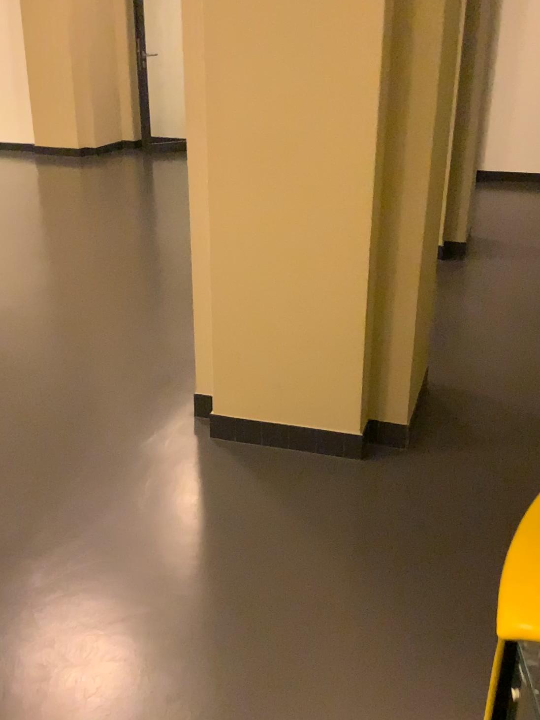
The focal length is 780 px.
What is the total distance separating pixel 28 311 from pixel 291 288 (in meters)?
1.97

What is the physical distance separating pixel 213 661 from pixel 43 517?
0.81m

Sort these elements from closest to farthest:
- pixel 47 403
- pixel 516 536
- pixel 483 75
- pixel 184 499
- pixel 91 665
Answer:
pixel 516 536 < pixel 91 665 < pixel 184 499 < pixel 47 403 < pixel 483 75

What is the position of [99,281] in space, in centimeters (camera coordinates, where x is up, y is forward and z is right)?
(44, 444, -96)

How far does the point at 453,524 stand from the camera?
7.68 ft

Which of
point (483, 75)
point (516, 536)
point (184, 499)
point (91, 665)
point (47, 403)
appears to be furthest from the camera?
point (483, 75)

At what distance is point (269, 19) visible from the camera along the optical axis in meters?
2.25

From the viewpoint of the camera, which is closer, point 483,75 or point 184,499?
point 184,499

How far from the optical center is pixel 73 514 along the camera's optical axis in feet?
7.86

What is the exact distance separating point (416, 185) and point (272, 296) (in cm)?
58

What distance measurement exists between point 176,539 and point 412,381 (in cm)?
98

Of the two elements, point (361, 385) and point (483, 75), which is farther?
point (483, 75)

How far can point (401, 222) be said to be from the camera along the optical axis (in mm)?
2443

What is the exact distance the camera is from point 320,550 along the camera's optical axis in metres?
2.23

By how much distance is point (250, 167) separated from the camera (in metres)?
2.43

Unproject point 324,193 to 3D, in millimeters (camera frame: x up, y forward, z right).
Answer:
(511, 2391, 166)

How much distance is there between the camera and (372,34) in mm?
2163

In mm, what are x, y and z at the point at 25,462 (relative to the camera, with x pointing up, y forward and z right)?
(-347, 2671, -829)

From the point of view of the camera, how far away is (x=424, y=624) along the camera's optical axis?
1949mm

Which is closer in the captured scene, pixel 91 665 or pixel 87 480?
pixel 91 665

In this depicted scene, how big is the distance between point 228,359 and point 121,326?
1.28 meters

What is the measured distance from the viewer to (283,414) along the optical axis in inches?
108

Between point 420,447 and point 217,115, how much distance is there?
1.32 m
